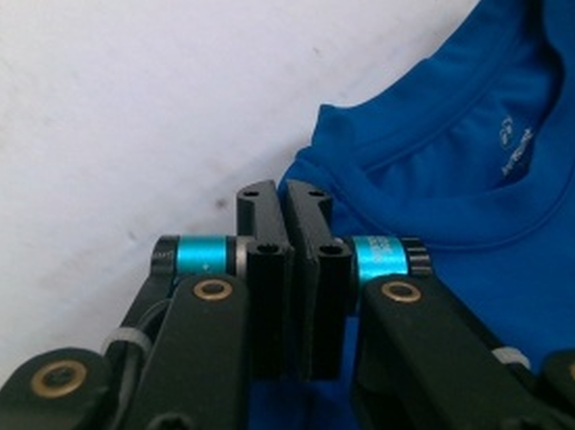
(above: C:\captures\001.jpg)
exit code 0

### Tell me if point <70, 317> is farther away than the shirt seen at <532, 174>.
No.

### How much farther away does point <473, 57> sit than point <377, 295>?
Approximately 11.1 cm.

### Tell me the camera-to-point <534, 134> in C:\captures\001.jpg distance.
Approximately 18.3 cm.

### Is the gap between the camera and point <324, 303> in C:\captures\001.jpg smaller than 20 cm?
Yes.

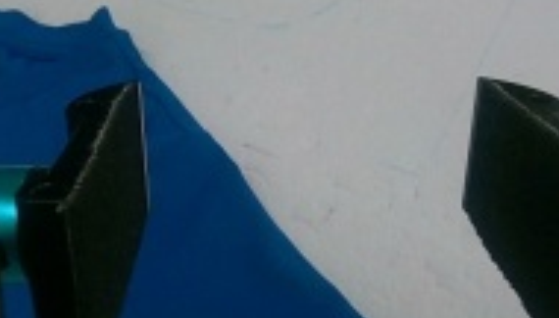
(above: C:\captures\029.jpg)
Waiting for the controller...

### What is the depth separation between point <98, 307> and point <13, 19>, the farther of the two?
Approximately 23.2 cm.

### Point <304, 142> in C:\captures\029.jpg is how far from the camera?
Approximately 24.2 cm.

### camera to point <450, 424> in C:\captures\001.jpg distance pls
Approximately 5.2 cm.

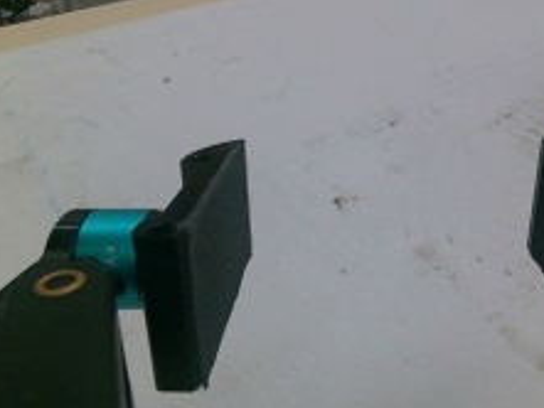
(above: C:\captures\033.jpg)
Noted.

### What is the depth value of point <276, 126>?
Approximately 31.9 cm.

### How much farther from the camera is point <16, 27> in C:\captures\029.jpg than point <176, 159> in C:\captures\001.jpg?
15.9 cm.

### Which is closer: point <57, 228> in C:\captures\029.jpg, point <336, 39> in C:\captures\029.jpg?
Point <57, 228> in C:\captures\029.jpg.

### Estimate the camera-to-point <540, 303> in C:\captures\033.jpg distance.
Approximately 22.2 cm.

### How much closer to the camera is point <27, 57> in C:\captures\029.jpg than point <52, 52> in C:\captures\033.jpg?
9.6 cm.

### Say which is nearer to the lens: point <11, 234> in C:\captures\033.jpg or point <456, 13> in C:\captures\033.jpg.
Point <11, 234> in C:\captures\033.jpg.

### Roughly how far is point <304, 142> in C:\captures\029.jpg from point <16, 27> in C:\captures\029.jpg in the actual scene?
Approximately 16.5 cm.

